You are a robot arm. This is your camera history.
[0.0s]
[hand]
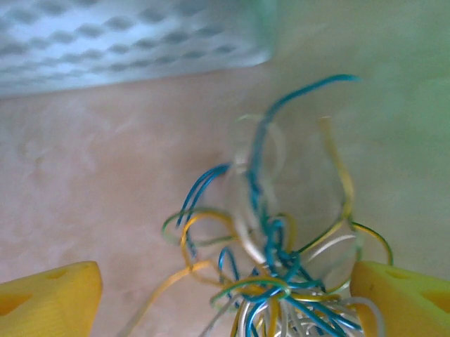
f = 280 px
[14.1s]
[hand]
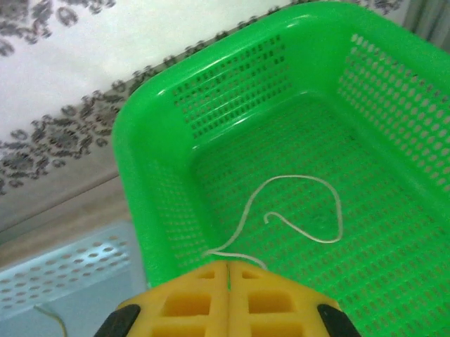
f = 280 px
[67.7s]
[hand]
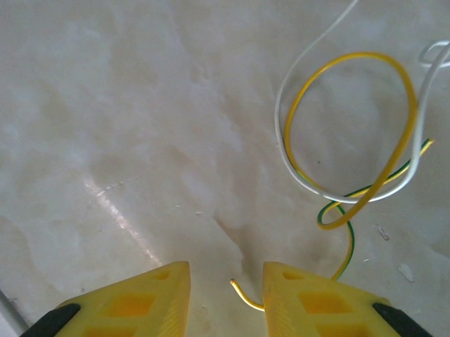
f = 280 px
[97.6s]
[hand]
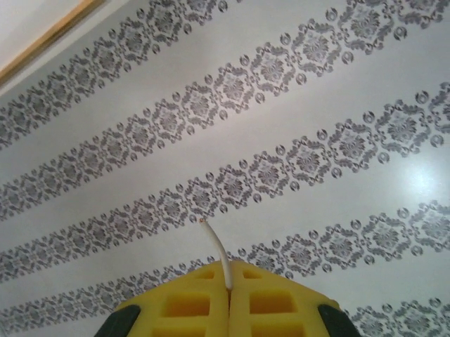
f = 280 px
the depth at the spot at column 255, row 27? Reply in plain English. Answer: 0.366 meters or so.
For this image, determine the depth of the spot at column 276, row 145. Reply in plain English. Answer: Roughly 0.393 meters from the viewpoint.
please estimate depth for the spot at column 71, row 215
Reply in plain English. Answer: Its depth is about 0.550 meters.
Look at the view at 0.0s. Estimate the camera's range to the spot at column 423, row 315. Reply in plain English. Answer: It's roughly 0.062 meters from the lens.
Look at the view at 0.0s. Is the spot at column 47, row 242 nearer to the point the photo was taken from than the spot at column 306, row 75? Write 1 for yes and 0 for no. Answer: 0
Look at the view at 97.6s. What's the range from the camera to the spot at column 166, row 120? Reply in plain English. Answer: About 0.440 meters from the camera.
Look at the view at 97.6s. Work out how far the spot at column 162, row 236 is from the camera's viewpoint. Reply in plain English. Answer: 0.493 meters.
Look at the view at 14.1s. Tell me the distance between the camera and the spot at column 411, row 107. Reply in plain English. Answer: Estimated at 0.226 meters.
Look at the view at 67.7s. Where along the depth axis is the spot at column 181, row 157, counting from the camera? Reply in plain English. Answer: About 0.111 meters from the camera.
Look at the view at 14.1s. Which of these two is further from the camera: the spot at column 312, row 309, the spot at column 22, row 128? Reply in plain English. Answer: Probably the spot at column 22, row 128.
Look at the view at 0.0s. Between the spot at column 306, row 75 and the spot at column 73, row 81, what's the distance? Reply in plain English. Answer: Estimated: 0.135 meters.
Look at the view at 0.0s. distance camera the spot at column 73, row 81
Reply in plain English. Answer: The depth is 0.165 meters.
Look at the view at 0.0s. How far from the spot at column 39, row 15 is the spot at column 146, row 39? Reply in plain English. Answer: Best guess: 0.037 meters.
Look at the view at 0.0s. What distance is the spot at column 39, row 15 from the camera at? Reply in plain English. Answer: I'd say 0.096 meters.
